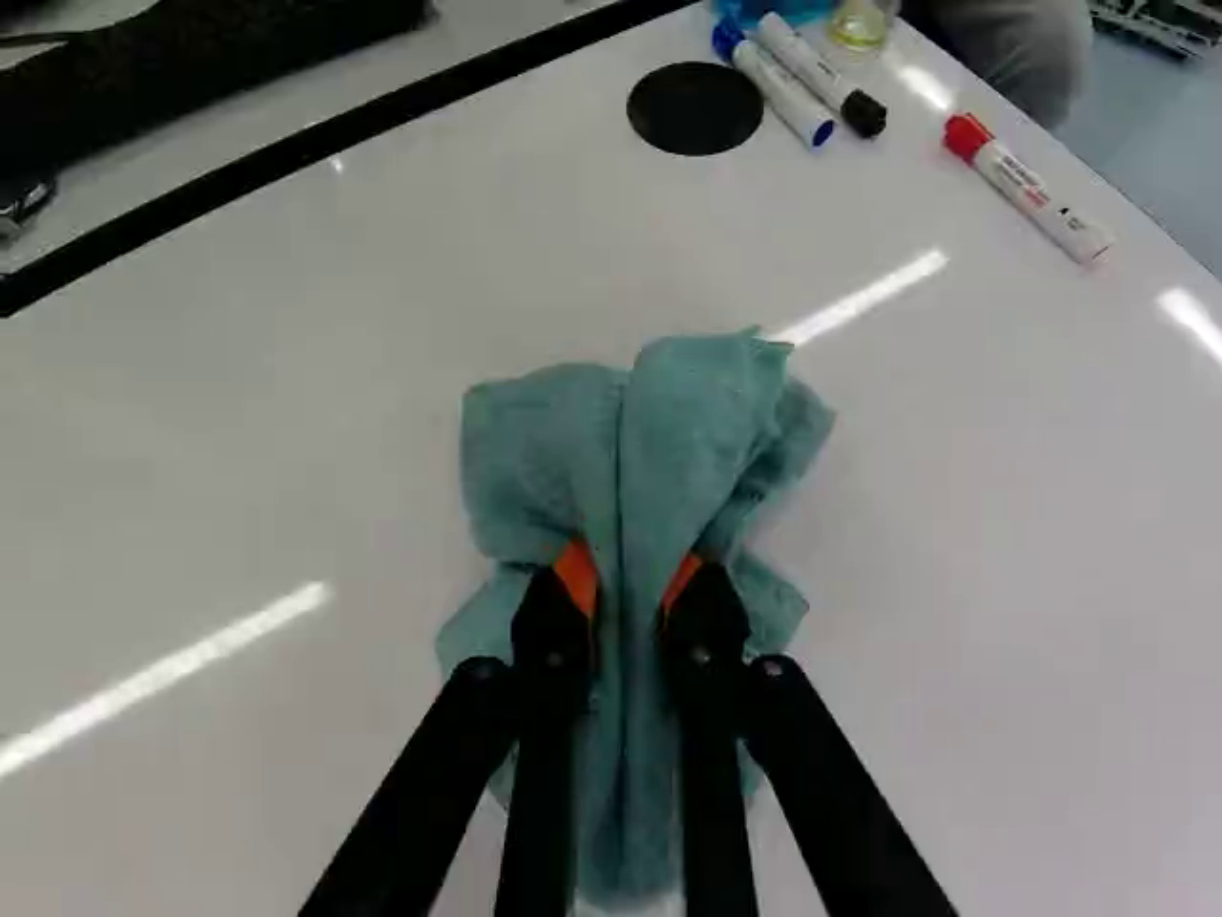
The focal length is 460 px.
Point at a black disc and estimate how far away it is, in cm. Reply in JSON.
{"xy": [697, 107], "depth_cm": 30.1}
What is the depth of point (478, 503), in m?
0.16
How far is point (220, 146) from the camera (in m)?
0.30
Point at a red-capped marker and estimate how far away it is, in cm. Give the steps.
Pixel: (1032, 186)
Edge pixels: (946, 120), (1100, 255)
Span in the image = sqrt((1100 - 946)**2 + (255 - 120)**2) = 205 px
Physical span ~ 12.3 cm
Depth = focal length * physical span / span in the image = 460 * 12.3 / 205 = 27.6 cm
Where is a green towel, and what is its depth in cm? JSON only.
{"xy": [669, 430], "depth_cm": 13.4}
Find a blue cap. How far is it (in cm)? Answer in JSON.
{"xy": [726, 39], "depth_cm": 30.9}
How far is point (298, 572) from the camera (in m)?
0.21
